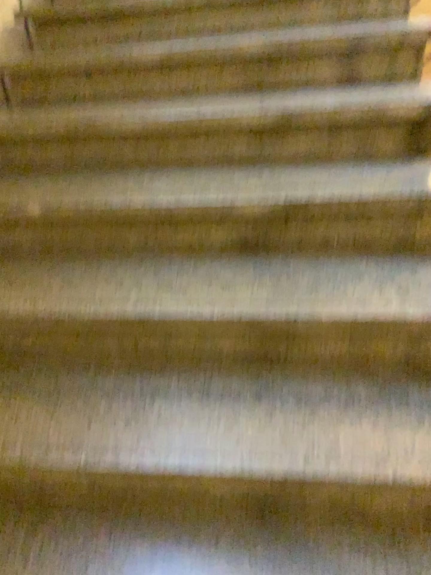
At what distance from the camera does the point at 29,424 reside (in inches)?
43.6

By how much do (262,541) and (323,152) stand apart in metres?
1.08

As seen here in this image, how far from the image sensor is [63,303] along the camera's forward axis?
124cm

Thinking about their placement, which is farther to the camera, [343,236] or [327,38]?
[327,38]

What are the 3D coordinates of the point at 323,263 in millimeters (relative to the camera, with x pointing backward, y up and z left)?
(-1326, 51, -303)

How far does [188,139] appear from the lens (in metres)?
1.54

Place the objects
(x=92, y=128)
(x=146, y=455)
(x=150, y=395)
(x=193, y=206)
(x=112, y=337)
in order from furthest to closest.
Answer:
(x=92, y=128) > (x=193, y=206) > (x=112, y=337) > (x=150, y=395) > (x=146, y=455)

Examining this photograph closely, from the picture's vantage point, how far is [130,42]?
195cm

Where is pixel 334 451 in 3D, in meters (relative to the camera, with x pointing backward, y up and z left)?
(-0.97, -0.35, -0.25)

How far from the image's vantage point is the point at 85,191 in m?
1.50

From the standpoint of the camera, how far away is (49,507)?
1.10 meters

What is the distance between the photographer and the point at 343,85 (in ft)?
5.47

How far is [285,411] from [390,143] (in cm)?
87

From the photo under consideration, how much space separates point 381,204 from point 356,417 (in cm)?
56

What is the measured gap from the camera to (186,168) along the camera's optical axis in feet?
5.16

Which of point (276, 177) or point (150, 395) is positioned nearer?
point (150, 395)

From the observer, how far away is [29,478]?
1084 millimetres

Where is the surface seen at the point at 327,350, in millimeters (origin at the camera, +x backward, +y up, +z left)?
(-1170, -170, -278)

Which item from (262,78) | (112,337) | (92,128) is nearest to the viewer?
(112,337)

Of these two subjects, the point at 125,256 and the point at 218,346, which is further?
the point at 125,256

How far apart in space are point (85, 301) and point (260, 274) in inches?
18.6

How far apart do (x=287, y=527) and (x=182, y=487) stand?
239mm

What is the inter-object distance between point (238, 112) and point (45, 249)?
0.76 m
